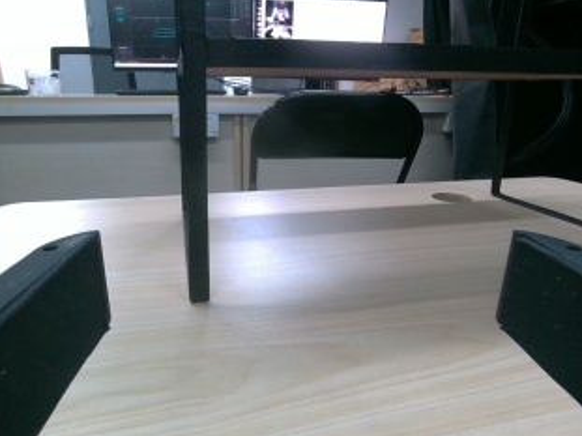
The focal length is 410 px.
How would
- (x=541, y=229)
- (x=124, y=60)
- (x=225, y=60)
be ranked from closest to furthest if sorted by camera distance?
(x=225, y=60) → (x=541, y=229) → (x=124, y=60)

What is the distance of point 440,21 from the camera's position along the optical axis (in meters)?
1.948

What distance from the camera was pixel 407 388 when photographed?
0.218m

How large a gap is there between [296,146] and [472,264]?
0.732 metres

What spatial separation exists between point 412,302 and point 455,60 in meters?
0.179

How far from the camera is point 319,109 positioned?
101.3cm

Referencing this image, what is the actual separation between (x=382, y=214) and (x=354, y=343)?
0.905 ft

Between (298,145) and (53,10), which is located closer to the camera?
(298,145)

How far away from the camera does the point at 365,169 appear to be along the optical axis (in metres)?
1.719

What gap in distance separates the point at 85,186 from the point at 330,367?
1418 mm

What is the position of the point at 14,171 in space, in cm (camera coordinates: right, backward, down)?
(-95.2, -132.5, -16.1)

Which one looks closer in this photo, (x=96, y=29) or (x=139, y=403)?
(x=139, y=403)

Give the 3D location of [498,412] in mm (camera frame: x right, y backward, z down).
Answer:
(101, -205, 95)

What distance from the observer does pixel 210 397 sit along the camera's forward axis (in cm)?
20.3

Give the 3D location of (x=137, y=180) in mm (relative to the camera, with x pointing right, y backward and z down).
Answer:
(-566, -1462, -138)

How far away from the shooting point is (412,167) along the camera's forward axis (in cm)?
175.8

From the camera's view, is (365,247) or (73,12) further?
(73,12)

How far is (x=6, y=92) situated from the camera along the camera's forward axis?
4.406ft

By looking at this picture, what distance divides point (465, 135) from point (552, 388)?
1.472m

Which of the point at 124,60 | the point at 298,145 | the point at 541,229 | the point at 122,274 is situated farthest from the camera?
the point at 124,60

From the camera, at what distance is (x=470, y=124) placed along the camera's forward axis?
5.005ft

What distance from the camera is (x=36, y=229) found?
0.422 metres

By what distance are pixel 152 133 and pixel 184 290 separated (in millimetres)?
1259
